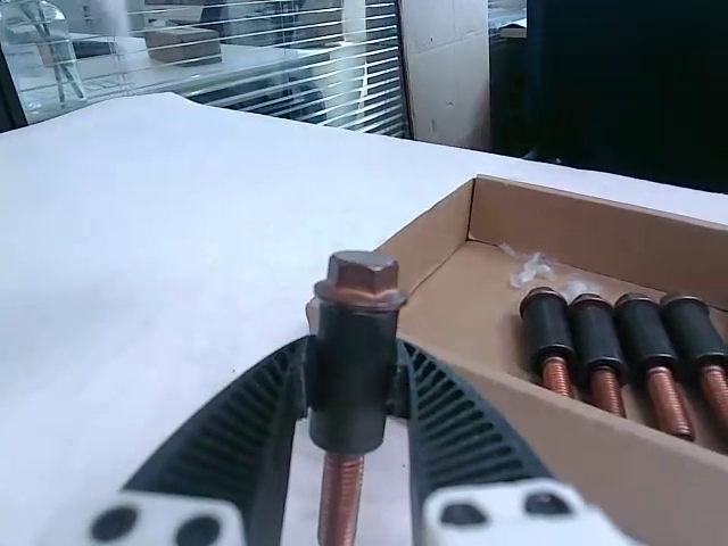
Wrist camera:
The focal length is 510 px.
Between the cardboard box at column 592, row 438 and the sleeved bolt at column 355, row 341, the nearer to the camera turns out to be the sleeved bolt.
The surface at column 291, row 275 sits 29.0 cm from the camera.
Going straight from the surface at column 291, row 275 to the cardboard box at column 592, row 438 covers 18.8 cm.
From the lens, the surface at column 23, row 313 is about 25.9 cm away.
